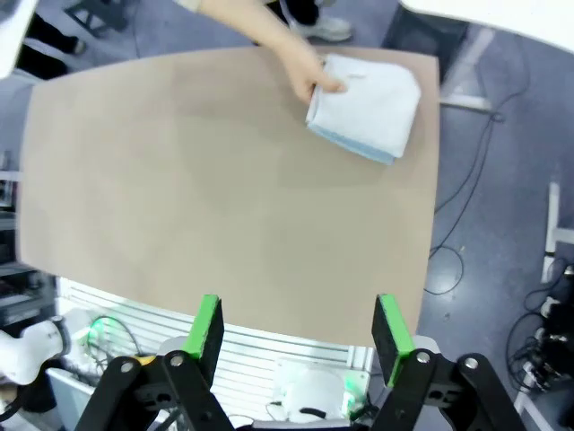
**Question:** which is deeper point (36, 406) or point (213, 64)
**Answer:** point (36, 406)

**Question:** Point (280, 119) closer than 100 cm to the lens? Write 1 for yes and 0 for no.
**Answer:** 1

**Question:** how far between point (145, 156) and point (36, 406)
(in cm)
**Answer:** 197.1 cm

